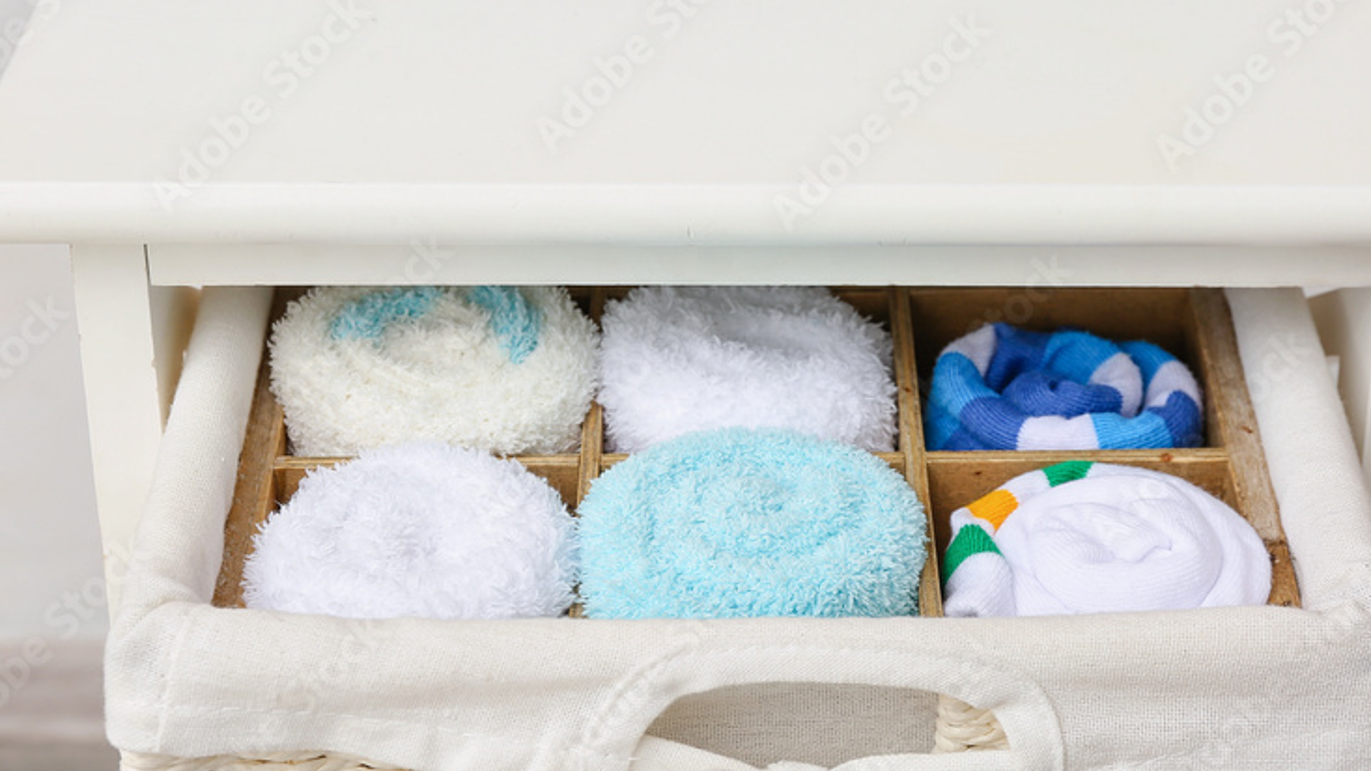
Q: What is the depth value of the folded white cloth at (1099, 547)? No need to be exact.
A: 67 cm or so.
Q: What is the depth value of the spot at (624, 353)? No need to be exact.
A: 73 cm or so.
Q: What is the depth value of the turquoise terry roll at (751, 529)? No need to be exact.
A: 67 cm or so.
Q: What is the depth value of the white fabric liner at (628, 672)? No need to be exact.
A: 60 cm or so.
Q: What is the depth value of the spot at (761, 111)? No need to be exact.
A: 67 cm or so.
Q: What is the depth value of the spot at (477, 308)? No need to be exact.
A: 73 cm or so.
